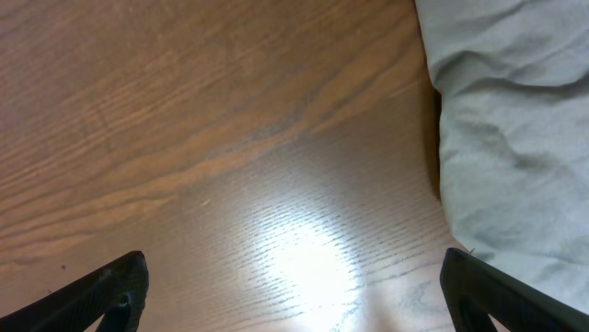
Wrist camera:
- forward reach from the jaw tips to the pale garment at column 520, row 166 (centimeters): 13.3
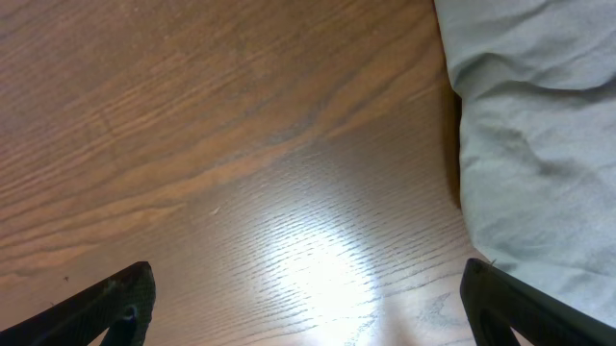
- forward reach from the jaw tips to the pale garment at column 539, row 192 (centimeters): 12.9
